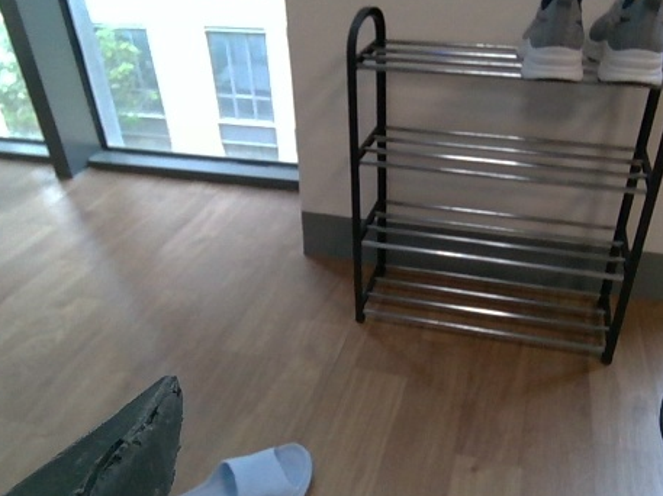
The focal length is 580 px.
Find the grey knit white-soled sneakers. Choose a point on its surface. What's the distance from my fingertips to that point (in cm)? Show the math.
Where the fingertips would meet: pixel (419, 395), depth ≈ 10.0 cm
Grey knit white-soled sneakers: pixel (553, 29), depth ≈ 79.1 cm
Forward = object depth − fingertip depth = 79.1 − 10.0 = 69.1 cm
Right of the fingertips ≈ 23.9 cm
Down from the fingertips ≈ -34.9 cm
Distance = √(forward² + right² + down²) = √(69.1² + 23.9² + (-34.9)²) = 81.0 cm
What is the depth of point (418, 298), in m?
1.199
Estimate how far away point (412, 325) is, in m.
1.117
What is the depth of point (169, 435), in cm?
9.2
